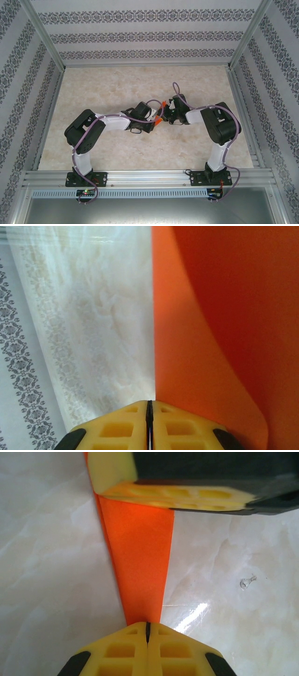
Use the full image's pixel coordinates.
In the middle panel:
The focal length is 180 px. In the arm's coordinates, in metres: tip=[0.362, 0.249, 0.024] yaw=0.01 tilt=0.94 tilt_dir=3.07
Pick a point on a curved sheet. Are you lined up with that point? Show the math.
Curved sheet: pixel (219, 333)
Going straight down, the gripper lands at: (165, 401)
Error right in the image ≈ 0.027 m
Error up in the image ≈ 0.048 m
Image right, in the arm's axes = (cos(yaw), sin(yaw)) = (cos(0.01), sin(0.01)) = (1.000, 0.010)
Image up, in the arm's axes = (-sin(yaw), cos(yaw)) = (-0.010, 1.000)
Move = error right * image right + error up * image up = 0.027 * (1.000, 0.010) + 0.048 * (-0.010, 1.000) = (0.027, 0.048) m
New position = tip + move = (0.362, 0.249) + (0.027, 0.048) = (0.389, 0.297) m
Distance to move = sqrt(0.027^2 + 0.048^2) = 0.055 m
Lined up (within 0.02 m)? 0.055 >= 0.02, so no
